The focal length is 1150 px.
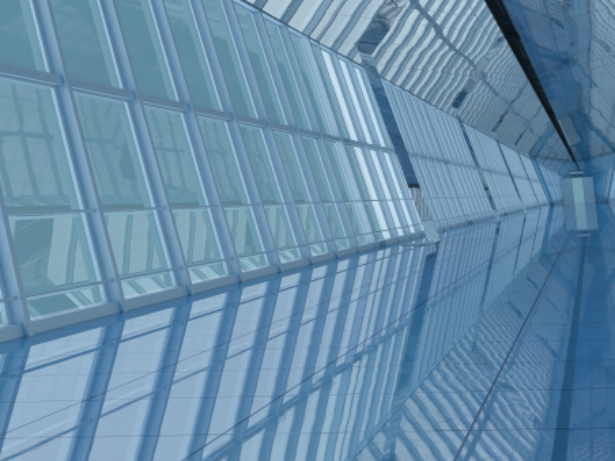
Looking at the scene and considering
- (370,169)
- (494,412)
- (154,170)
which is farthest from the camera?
(370,169)

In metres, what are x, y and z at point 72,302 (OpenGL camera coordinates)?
(-6.16, -1.71, -33.01)

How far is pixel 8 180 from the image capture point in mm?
34991

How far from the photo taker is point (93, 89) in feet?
42.2

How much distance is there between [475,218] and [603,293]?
111ft

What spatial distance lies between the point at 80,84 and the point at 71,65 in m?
22.6

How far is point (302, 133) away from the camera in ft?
73.4

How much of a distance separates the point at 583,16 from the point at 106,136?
1631cm

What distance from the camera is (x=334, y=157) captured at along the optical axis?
39484 millimetres

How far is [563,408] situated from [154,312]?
686 centimetres

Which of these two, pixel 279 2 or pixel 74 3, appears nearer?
pixel 279 2

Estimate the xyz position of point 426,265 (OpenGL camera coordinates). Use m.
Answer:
(1.67, -0.45, -17.30)

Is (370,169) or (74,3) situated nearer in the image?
(370,169)

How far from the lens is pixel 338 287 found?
13.8m

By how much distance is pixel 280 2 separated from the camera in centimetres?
2017

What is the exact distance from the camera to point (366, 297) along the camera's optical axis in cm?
1216

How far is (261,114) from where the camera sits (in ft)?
65.3

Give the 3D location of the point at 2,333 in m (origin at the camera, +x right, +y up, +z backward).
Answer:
(-2.34, -0.72, -9.72)

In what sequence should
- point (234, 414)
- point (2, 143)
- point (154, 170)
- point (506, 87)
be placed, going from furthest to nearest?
point (2, 143), point (506, 87), point (154, 170), point (234, 414)

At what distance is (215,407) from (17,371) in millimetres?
2235

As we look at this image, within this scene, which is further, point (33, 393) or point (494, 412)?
point (33, 393)

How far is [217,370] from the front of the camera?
7.28 meters

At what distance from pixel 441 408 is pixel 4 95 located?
3206cm
